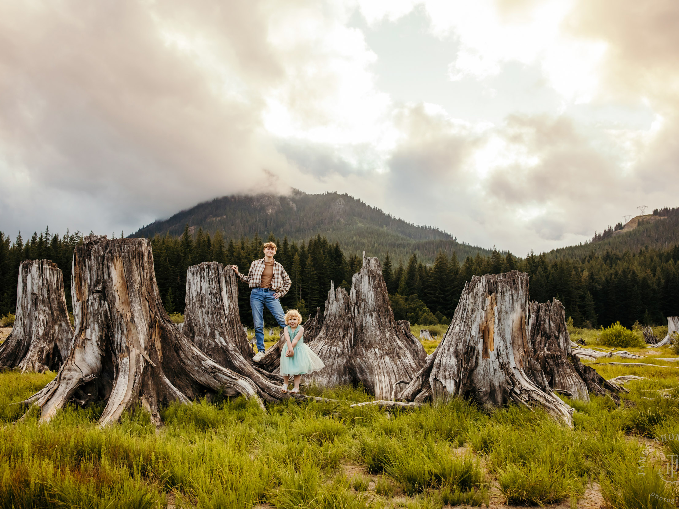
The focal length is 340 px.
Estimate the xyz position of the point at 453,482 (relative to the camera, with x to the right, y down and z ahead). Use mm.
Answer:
(997, 2011, 3025)

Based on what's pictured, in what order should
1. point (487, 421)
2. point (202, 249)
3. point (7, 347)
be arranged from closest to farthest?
point (487, 421)
point (7, 347)
point (202, 249)

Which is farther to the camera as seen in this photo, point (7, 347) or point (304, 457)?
point (7, 347)

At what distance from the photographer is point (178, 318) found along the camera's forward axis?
142ft

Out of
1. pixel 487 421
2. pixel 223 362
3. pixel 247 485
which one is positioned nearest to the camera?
pixel 247 485

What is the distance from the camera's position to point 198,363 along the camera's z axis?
565 centimetres

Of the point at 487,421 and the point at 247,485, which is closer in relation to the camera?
the point at 247,485

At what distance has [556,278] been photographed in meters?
74.9

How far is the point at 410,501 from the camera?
110 inches

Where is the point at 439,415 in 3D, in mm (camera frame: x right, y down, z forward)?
(1327, 2146, 4576)

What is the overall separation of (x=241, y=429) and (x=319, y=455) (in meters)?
1.18

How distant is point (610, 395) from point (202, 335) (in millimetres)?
7539

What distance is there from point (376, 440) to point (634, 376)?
826 centimetres

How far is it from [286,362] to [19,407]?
3.93 metres

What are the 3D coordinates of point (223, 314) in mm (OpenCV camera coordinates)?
(-2365, 1237, 6940)

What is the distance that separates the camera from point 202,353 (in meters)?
5.81

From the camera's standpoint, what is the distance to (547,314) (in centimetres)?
774

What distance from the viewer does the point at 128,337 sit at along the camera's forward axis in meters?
5.04

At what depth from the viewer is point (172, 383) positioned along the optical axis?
216 inches

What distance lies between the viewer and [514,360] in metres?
5.40

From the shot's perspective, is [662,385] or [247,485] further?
[662,385]

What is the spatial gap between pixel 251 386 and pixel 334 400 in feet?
4.54

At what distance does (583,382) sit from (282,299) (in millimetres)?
57460
